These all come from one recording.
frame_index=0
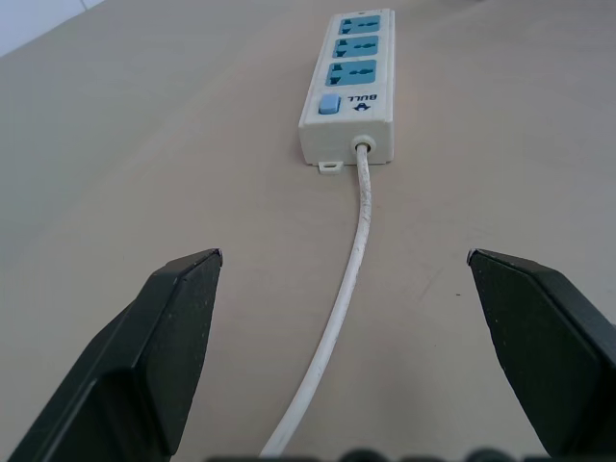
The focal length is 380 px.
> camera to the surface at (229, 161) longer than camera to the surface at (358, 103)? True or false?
True
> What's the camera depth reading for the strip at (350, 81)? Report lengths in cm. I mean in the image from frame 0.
About 23.9 cm
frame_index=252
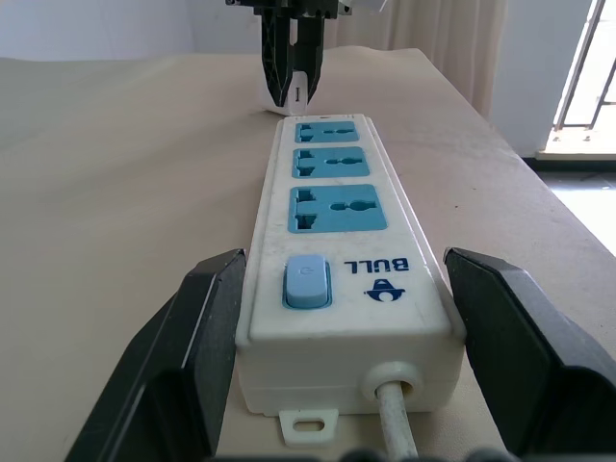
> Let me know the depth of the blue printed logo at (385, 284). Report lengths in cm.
About 10.2 cm
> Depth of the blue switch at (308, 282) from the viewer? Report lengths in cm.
About 9.8 cm
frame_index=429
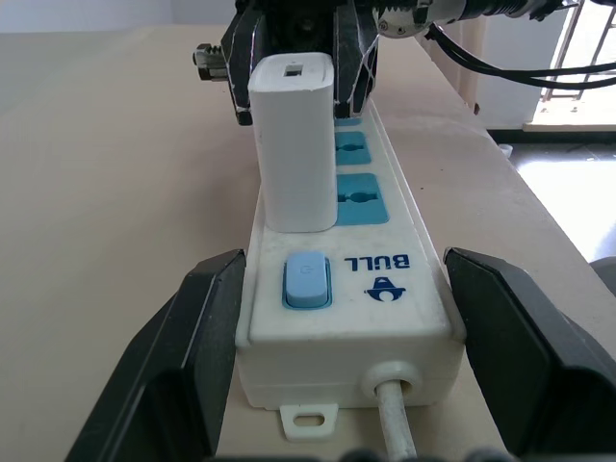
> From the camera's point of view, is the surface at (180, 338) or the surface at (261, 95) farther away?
The surface at (261, 95)
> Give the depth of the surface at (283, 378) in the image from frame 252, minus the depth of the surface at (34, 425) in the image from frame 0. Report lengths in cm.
4.0 cm
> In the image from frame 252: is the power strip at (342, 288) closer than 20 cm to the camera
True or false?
True
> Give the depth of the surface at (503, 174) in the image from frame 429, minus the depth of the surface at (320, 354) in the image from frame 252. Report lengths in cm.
12.3 cm
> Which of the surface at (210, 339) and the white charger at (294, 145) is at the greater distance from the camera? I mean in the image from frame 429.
The white charger at (294, 145)
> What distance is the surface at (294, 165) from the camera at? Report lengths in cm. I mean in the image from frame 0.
About 24.8 cm
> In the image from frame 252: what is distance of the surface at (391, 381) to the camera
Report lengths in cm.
About 9.5 cm
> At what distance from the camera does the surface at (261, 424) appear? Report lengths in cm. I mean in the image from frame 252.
About 10.4 cm
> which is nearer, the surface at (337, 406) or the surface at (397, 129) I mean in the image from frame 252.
The surface at (337, 406)
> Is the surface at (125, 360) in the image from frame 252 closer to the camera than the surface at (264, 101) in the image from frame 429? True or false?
True
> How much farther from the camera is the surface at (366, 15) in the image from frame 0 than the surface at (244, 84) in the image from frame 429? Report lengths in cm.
18.2 cm
